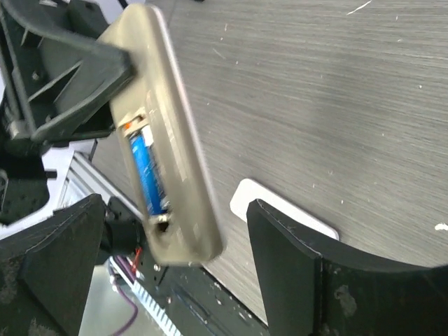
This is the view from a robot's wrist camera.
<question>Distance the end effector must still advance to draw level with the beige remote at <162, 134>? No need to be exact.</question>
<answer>2 cm.</answer>
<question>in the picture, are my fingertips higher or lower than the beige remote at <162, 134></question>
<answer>Lower.</answer>
